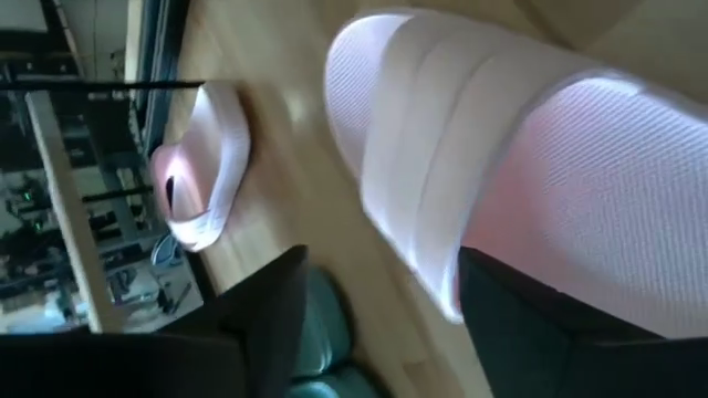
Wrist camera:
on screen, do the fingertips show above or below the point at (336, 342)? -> above
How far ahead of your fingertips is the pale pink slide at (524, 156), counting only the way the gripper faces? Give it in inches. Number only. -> 1.5
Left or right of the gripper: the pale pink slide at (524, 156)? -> right
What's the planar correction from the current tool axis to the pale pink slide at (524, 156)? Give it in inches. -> right by 2.2, up by 1.0
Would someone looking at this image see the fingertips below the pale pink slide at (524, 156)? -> yes
